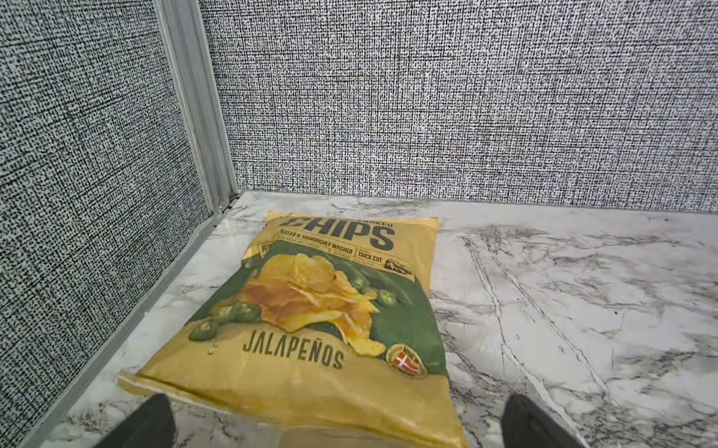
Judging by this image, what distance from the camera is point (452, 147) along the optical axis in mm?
526

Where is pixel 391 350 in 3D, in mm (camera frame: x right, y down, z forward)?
(20, 79, 235)

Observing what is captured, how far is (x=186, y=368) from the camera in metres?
0.216

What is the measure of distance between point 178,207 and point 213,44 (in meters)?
0.236

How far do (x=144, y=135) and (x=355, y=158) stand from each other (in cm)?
30.1

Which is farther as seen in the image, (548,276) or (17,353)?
(548,276)

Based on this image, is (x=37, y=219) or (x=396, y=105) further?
(x=396, y=105)

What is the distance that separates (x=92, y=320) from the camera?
1.188ft

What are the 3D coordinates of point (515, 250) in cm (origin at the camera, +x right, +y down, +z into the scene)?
(18.4, 2.9, 42.4)

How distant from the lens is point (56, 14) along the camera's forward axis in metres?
0.300

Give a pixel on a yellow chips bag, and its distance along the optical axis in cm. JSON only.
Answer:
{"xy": [327, 318], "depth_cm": 23.5}

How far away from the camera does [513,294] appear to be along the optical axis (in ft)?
1.200

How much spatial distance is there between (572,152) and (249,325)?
492mm

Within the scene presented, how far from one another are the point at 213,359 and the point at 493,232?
1.179 feet

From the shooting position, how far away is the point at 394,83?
495 mm

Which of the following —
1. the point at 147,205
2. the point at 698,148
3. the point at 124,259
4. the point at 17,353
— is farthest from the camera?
the point at 698,148

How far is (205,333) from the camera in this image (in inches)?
9.04

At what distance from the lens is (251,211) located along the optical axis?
1.622ft
